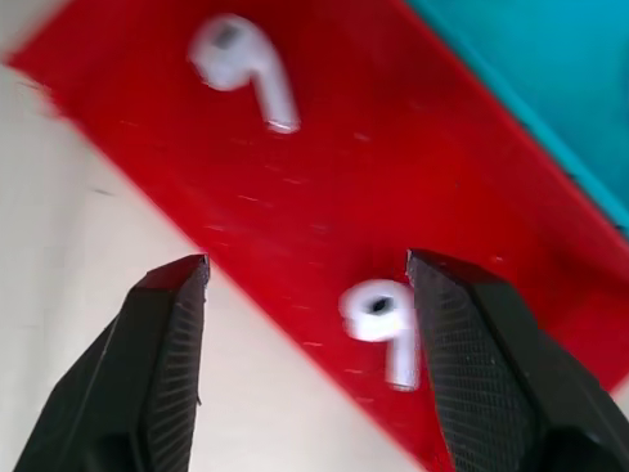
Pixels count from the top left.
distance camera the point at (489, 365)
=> 0.069 meters.
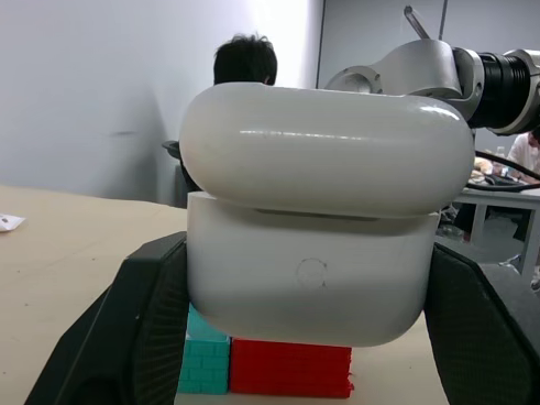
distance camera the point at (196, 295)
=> 0.089 meters.
